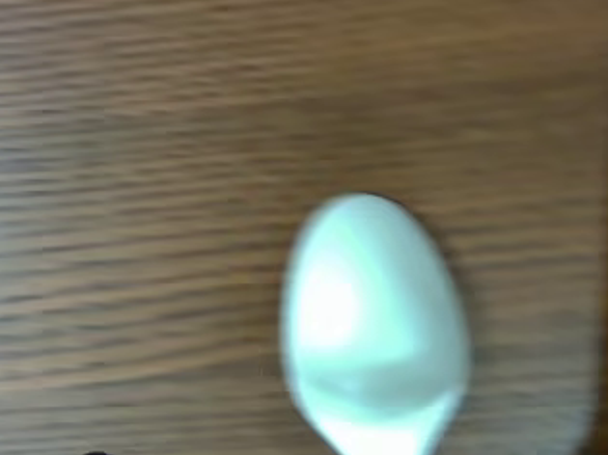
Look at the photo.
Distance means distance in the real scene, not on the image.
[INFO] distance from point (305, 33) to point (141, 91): 0.033 metres
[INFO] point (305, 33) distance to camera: 0.121 metres
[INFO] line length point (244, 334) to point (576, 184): 0.074 metres
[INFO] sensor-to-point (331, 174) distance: 0.124 metres
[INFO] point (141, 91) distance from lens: 0.123 metres
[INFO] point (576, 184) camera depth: 0.123 metres
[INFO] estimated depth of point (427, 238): 0.125 metres
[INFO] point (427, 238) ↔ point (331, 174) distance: 0.023 metres
